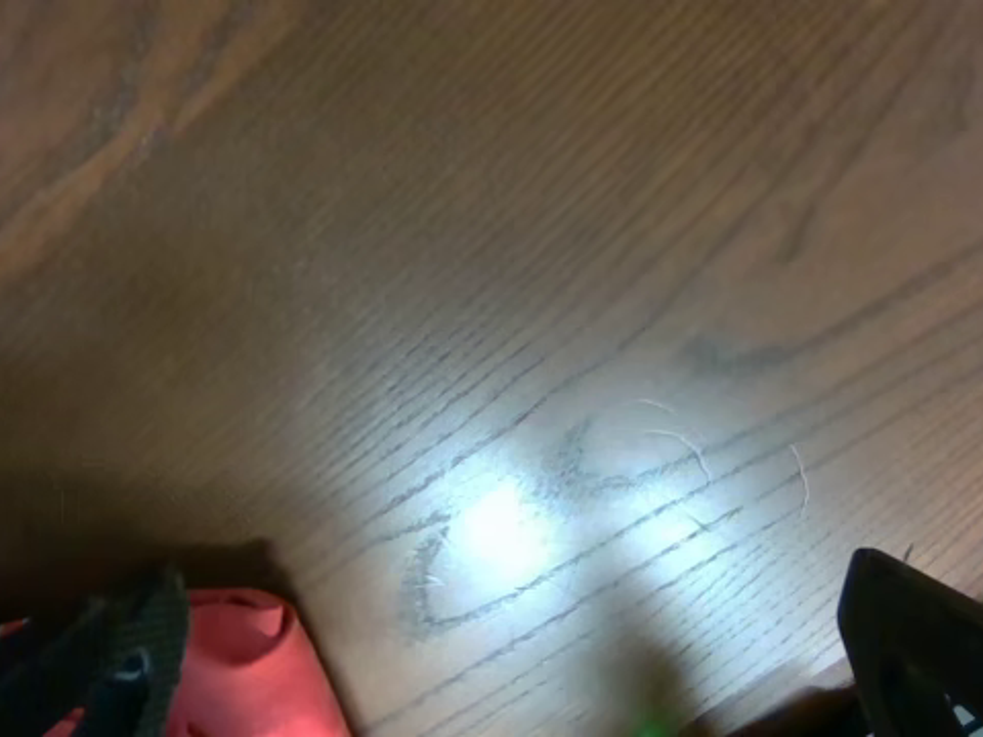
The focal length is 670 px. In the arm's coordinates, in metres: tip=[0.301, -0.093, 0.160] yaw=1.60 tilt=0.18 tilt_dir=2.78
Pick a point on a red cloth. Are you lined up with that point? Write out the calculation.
Red cloth: pixel (252, 688)
Spot straight below the gripper: (480, 341)
Gap right in the picture ~ -0.092 m
Gap up in the picture ~ -0.133 m
Picture right, in the arm's axes = (cos(yaw), sin(yaw)) = (cos(1.60), sin(1.60)) = (-0.029, 1.000)
Picture up, in the arm's axes = (-sin(yaw), cos(yaw)) = (-1.000, -0.029)
Move = gap right * picture right + gap up * picture up = -0.092 * (-0.029, 1.000) + (-0.133) * (-1.000, -0.029) = (0.136, -0.088) m
Goal = tip + move = (0.301, -0.093) + (0.136, -0.088) = (0.437, -0.181) m
Distance to move = sqrt(0.136**2 + (-0.088)**2) = 0.162 m
Lined up (within 0.02 m)? 0.162 >= 0.02, so no
